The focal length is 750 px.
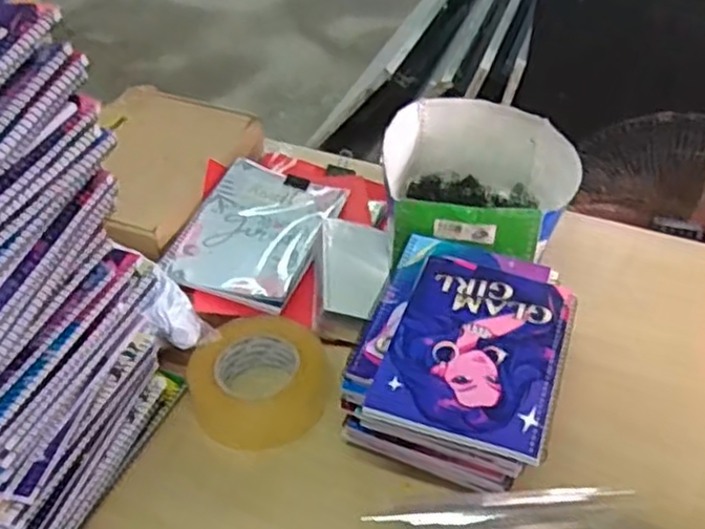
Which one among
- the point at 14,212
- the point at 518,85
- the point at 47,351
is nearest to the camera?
the point at 14,212

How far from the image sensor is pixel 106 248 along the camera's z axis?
2.051 ft

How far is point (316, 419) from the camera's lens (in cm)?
76.1

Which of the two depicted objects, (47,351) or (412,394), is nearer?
(47,351)

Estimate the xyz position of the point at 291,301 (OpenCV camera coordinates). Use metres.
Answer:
(-0.070, 0.042, 0.850)

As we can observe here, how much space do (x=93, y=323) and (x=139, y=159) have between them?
498 mm

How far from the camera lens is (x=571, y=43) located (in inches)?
90.50

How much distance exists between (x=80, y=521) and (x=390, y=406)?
29.8 cm

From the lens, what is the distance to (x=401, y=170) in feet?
3.232

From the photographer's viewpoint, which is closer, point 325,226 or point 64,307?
point 64,307

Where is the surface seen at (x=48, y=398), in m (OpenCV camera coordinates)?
(-0.237, 0.104, 0.583)

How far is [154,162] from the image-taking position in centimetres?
104.7

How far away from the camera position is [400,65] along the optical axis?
263.5cm

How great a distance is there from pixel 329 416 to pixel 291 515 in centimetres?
11.2

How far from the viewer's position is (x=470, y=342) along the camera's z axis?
2.223ft

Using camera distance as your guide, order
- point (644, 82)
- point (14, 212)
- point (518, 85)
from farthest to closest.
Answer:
point (518, 85) > point (644, 82) > point (14, 212)

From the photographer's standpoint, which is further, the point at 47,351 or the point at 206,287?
the point at 206,287

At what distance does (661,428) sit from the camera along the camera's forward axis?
2.470ft

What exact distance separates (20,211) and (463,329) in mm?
390

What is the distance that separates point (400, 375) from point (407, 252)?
6.66 inches

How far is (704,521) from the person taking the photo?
683 mm

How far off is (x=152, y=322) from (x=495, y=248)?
0.365m

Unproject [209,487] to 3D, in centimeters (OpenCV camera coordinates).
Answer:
(-13.4, 20.8, 69.8)
